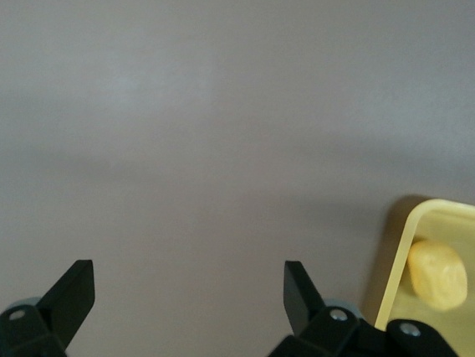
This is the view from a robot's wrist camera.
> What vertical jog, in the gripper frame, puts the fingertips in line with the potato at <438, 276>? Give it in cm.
11.3 cm down
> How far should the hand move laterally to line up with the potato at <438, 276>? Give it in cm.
30.8 cm to the right
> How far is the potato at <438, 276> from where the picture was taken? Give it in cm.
41.9 cm
